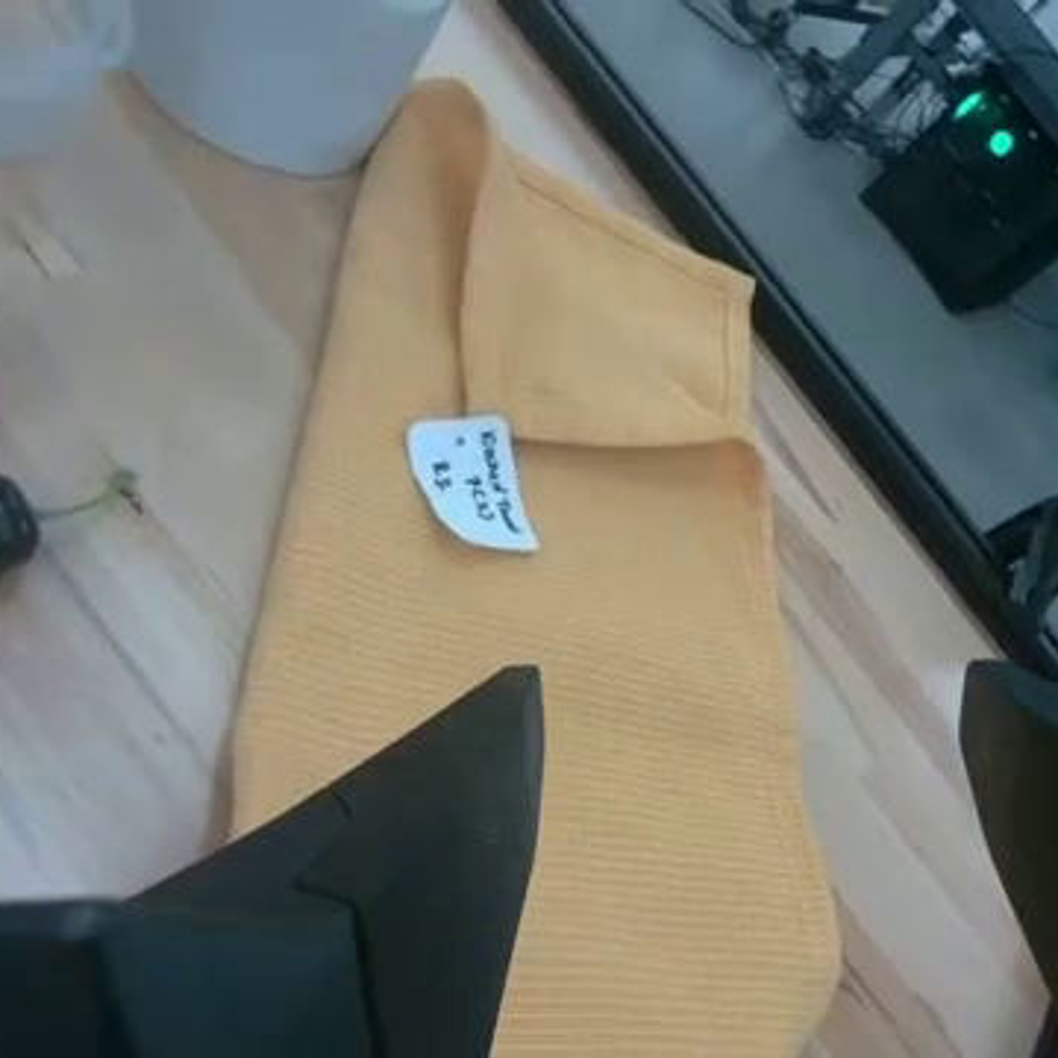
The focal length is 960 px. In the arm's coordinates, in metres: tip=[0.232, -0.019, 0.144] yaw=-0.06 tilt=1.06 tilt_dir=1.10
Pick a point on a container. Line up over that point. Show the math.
Container: pixel (280, 74)
Going straight down, the gripper lands at: (290, 918)
Gap right in the picture ≈ -0.065 m
Gap up in the picture ≈ 0.255 m
Picture right, in the arm's axes = (cos(yaw), sin(yaw)) = (cos(-0.06), sin(-0.06)) = (0.998, -0.060)
Picture up, in the arm's axes = (-sin(yaw), cos(yaw)) = (0.060, 0.998)
Move = gap right × picture right + gap up × picture up = -0.065 × (0.998, -0.060) + 0.255 × (0.060, 0.998) = (-0.050, 0.258) m
New position = tip + move = (0.232, -0.019) + (-0.050, 0.258) = (0.182, 0.239) m
Distance to move = √((-0.050)² + 0.258²) = 0.263 m
Lined up before moving (within 0.02 m)? 0.263 ≥ 0.02, so no
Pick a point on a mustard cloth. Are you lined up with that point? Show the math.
Mustard cloth: pixel (527, 310)
Going straight down, the gripper lands at: (290, 918)
Gap right in the picture ≈ 0.037 m
Gap up in the picture ≈ 0.215 m
Picture right, in the arm's axes = (cos(yaw), sin(yaw)) = (cos(-0.06), sin(-0.06)) = (0.998, -0.060)
Picture up, in the arm's axes = (-sin(yaw), cos(yaw)) = (0.060, 0.998)
Move = gap right × picture right + gap up × picture up = 0.037 × (0.998, -0.060) + 0.215 × (0.060, 0.998) = (0.050, 0.212) m
New position = tip + move = (0.232, -0.019) + (0.050, 0.212) = (0.282, 0.193) m
Distance to move = √(0.050² + 0.212²) = 0.218 m
Lined up (within 0.02 m)? 0.218 ≥ 0.02, so no
